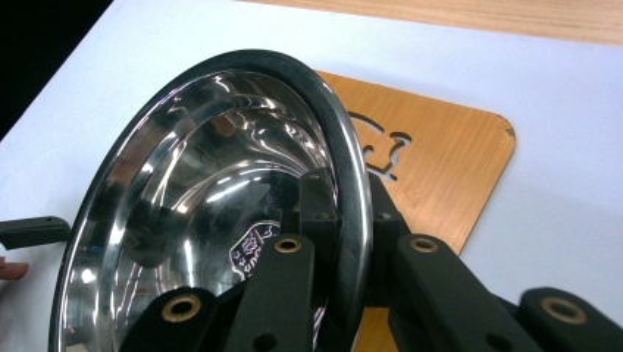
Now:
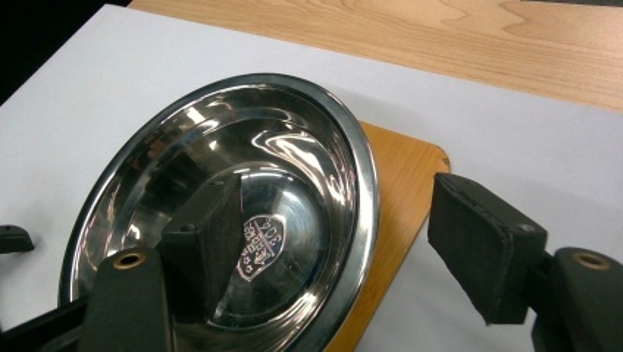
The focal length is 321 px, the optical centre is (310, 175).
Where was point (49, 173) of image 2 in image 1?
[82, 163]
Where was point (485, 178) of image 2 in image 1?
[560, 149]
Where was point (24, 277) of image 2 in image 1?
hidden
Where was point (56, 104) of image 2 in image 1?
[84, 94]
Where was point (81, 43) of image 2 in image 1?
[103, 30]
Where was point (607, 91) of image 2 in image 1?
out of view
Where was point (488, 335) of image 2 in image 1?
hidden
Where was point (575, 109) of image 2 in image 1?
out of view
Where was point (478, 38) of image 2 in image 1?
out of view
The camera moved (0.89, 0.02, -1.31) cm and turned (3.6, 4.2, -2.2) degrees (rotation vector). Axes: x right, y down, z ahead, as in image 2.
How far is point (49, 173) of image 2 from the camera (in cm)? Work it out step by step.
Match in image 1: (82, 163)
Lens distortion: small
Without the rotation = (82, 163) rotated by (-3.6, -4.2, 2.2) degrees = (45, 173)
Disparity in x = 45 - 49 = -4 px, too small to triangulate
Depth ≈ 26.7 cm
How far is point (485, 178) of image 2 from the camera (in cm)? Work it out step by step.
Match in image 1: (560, 149)
Lens distortion: small
Without the rotation = (560, 149) rotated by (-3.6, -4.2, 2.2) degrees = (524, 179)
Disparity in x = 524 - 485 = 39 px
Pixels from centre = 524 - 310 = 214 px
Depth = (focal length × move right - pixels from centre × move ahead) / disparity = (321 × 0.89 - 214 × (-1.31)) / 39 = (285.69 - (-280.34)) / 39 = 566.03 / 39 = 14.5 cm
